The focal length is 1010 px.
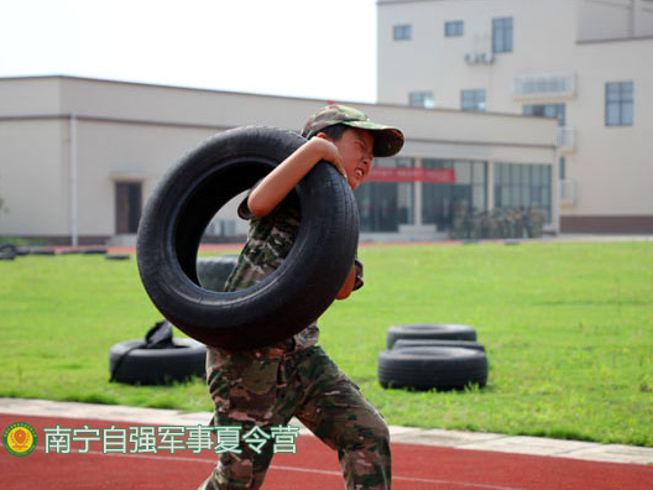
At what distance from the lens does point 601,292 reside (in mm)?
20723

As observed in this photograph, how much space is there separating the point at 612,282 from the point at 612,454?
54.2 ft

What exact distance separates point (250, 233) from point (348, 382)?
0.72 metres

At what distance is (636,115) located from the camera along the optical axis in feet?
198

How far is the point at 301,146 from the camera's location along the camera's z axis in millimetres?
3775

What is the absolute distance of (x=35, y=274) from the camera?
83.8ft

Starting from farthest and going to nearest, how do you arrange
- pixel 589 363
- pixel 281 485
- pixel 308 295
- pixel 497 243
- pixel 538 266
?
1. pixel 497 243
2. pixel 538 266
3. pixel 589 363
4. pixel 281 485
5. pixel 308 295

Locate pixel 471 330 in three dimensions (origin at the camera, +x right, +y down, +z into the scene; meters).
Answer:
(1.69, 1.00, 11.74)

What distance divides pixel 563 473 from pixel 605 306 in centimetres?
1208

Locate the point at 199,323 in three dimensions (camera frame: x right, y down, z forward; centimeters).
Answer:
(-47, 29, 376)

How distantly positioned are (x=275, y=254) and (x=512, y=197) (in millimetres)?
55998

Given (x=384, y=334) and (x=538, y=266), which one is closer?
(x=384, y=334)

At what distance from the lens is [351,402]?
13.0 feet

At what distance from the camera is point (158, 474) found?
6.64 m

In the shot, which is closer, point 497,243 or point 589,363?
point 589,363

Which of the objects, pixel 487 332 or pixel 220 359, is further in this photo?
pixel 487 332

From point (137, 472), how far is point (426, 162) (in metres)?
48.5

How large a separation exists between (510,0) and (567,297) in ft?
154

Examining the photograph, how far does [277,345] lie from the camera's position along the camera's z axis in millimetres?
3815

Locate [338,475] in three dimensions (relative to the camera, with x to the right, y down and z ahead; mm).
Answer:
(76, 1495, 6566)

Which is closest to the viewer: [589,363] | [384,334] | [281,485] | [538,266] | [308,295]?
[308,295]

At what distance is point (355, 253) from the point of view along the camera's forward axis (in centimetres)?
379

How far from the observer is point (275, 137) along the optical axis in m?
3.89
